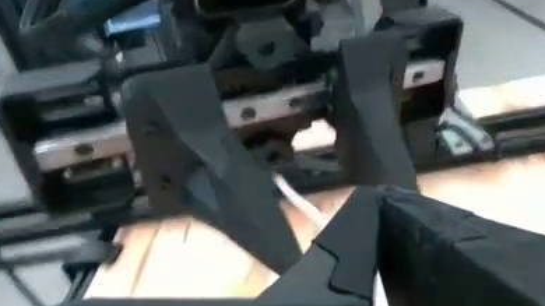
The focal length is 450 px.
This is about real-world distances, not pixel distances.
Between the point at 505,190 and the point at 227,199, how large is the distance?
1.309 ft

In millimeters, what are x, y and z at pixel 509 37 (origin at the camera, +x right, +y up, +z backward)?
(1462, 714, -2603)

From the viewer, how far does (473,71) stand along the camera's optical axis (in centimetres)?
231.8

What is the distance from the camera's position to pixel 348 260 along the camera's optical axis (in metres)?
0.067

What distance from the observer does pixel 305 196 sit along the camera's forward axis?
1.689 ft

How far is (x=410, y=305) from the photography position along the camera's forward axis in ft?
0.251

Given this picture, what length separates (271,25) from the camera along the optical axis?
6.85 inches

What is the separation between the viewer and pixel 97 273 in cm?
49.2

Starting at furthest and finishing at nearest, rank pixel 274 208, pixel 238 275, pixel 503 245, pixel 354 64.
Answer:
pixel 238 275 → pixel 354 64 → pixel 274 208 → pixel 503 245

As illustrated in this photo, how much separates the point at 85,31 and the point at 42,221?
1.501 feet

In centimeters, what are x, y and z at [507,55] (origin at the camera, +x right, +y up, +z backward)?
(133.6, 55.3, -240.0)

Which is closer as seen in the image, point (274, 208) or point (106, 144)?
point (274, 208)

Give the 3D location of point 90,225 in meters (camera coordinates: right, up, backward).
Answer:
(-0.204, -0.081, -0.546)

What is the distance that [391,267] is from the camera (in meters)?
0.087

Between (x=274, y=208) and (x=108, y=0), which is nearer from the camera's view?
(x=274, y=208)

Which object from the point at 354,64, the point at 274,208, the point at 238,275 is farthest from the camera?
the point at 238,275

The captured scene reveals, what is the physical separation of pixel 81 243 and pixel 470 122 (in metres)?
0.459

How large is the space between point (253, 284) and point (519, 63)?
2.380 metres

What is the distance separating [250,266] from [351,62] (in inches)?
12.53

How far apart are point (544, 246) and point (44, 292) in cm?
53.2

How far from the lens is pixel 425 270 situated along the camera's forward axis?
6.9 cm

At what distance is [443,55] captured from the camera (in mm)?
209

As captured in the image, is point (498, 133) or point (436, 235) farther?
point (498, 133)
